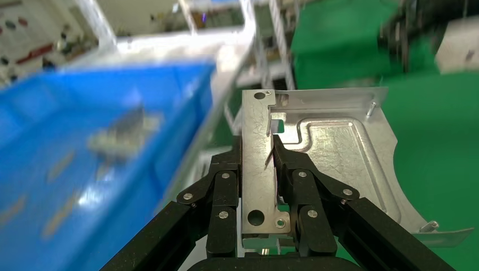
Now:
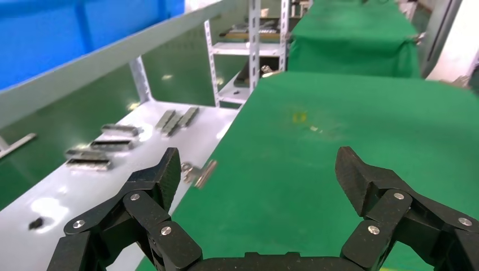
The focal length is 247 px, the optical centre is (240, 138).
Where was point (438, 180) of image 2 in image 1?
out of view
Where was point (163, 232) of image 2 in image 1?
on the gripper
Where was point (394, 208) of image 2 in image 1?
on the gripper
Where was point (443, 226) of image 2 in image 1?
on the gripper
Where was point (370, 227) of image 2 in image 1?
on the gripper
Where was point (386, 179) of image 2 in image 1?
on the gripper
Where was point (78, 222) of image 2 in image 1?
on the gripper
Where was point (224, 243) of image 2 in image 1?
out of view
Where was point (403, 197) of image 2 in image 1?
on the gripper
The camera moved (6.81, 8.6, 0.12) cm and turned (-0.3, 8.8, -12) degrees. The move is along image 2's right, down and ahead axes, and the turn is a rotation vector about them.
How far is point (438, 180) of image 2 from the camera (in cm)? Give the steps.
Same point in image 1: out of view, so can't triangulate
Estimated depth: about 43.3 cm
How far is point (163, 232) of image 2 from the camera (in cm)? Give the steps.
Same point in image 1: it moves with the camera, so can't triangulate
Estimated depth: about 8.7 cm
